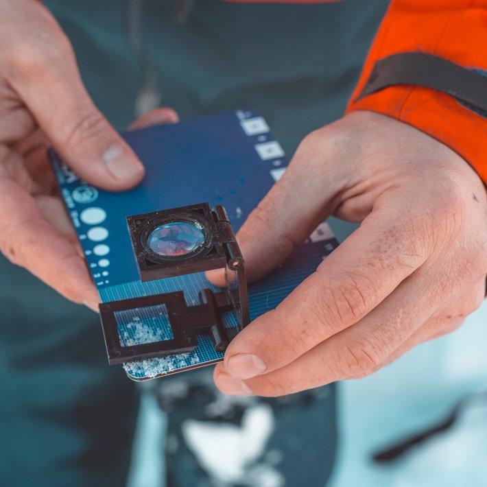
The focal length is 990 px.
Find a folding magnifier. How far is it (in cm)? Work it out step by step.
Pixel: (175, 259)
Edges: (153, 357), (208, 204)
Size in pixels = sqrt((208 - 153)**2 + (357 - 204)**2) = 163 px
Physical size ~ 5.5 cm
Distance = focal length * physical size / size in pixels = 990 * 5.5 / 163 = 33.4 cm
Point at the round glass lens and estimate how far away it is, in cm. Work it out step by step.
Pixel: (175, 239)
Edges: (147, 243), (204, 234)
Size in pixels = sqrt((204 - 147)**2 + (243 - 234)**2) = 58 px
Physical size ~ 1.9 cm
Distance = focal length * physical size / size in pixels = 990 * 1.9 / 58 = 32.4 cm
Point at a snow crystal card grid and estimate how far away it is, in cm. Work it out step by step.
Pixel: (180, 182)
Edges: (125, 369), (252, 112)
Size in pixels = sqrt((252 - 125)**2 + (369 - 112)**2) = 287 px
Physical size ~ 12.0 cm
Distance = focal length * physical size / size in pixels = 990 * 12.0 / 287 = 41.4 cm
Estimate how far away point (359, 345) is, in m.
0.34
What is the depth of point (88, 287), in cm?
38.5
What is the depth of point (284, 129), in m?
0.53
